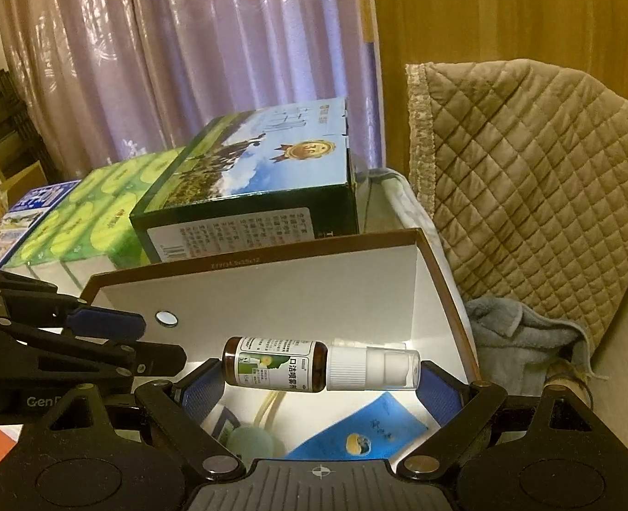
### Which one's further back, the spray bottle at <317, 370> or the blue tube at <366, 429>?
the blue tube

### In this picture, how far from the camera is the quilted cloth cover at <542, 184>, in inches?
~14.5 inches

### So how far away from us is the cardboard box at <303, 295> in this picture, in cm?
~23.8 centimetres

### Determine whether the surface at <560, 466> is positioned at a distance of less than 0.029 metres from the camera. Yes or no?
no

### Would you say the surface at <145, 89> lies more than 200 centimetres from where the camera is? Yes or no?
no

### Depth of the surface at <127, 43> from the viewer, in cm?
~108.5 centimetres

